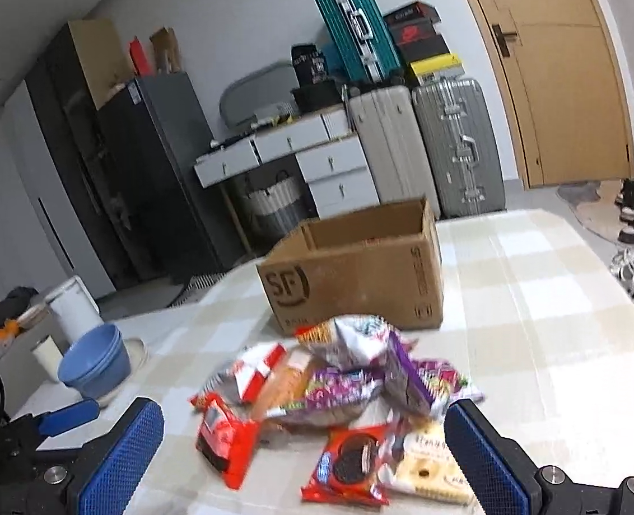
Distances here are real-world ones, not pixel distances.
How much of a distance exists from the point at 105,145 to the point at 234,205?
1.183 meters

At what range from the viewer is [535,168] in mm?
1857

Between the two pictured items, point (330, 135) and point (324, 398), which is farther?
point (330, 135)

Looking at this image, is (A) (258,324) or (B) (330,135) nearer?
(A) (258,324)

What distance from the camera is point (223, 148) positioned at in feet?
6.244

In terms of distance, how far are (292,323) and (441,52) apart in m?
1.714

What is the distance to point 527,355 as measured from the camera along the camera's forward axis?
0.267m

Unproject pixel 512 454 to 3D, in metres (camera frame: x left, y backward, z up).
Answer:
(-0.051, -0.067, -0.048)

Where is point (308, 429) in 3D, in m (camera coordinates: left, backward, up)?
(0.007, -0.280, -0.153)

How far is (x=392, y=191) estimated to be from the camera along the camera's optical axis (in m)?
1.747

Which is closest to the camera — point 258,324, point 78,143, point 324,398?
point 324,398

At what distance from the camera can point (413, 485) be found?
0.184m

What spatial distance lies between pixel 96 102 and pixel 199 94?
80.5 cm

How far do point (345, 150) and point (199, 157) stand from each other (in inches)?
40.66

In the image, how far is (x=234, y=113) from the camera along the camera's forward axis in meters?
2.170

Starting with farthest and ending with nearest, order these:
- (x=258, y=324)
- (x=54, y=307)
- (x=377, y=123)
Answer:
1. (x=377, y=123)
2. (x=54, y=307)
3. (x=258, y=324)

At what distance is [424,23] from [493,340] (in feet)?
5.905

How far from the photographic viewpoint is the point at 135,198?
222.9cm

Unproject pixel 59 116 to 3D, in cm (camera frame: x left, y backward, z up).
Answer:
(215.0, -214.5, 131.3)

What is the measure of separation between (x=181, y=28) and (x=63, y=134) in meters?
1.314

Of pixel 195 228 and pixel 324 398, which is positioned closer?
pixel 324 398

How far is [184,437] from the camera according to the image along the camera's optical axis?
1.030ft

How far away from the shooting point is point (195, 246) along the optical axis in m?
2.223
